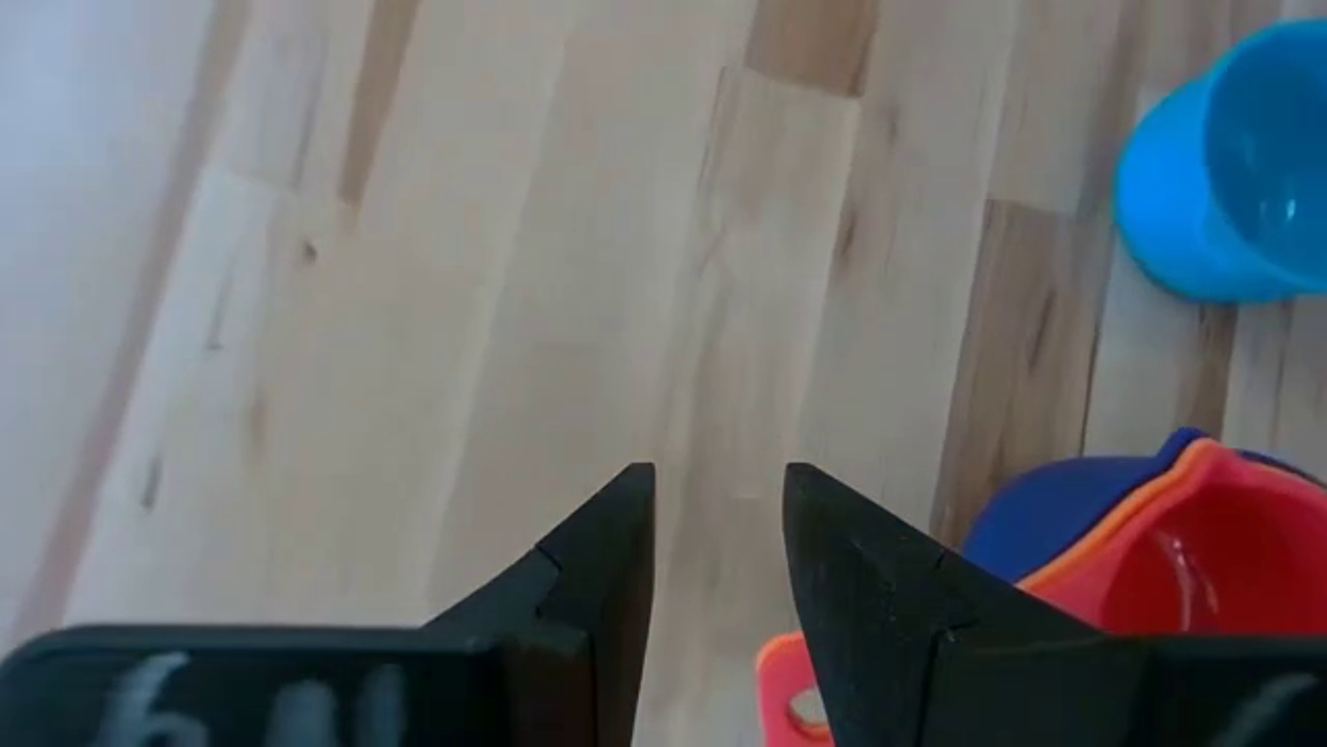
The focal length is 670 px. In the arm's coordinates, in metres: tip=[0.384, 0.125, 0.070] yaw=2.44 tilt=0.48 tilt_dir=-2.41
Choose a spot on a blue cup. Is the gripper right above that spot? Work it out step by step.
Blue cup: pixel (1259, 177)
Going straight down, the gripper lands at: (686, 483)
Error right in the image ≈ 0.176 m
Error up in the image ≈ 0.090 m
Image right, in the arm's axes = (cos(yaw), sin(yaw)) = (cos(2.44), sin(2.44)) = (-0.764, 0.645)
Image up, in the arm's axes = (-sin(yaw), cos(yaw)) = (-0.645, -0.764)
Move = error right · image right + error up · image up = 0.176 · (-0.764, 0.645) + 0.090 · (-0.645, -0.764) = (-0.193, 0.045) m
New position = tip + move = (0.384, 0.125) + (-0.193, 0.045) = (0.191, 0.170) m
Distance to move = √((-0.193)² + 0.045²) = 0.198 m
Lined up (within 0.02 m)? 0.198 ≥ 0.02, so no
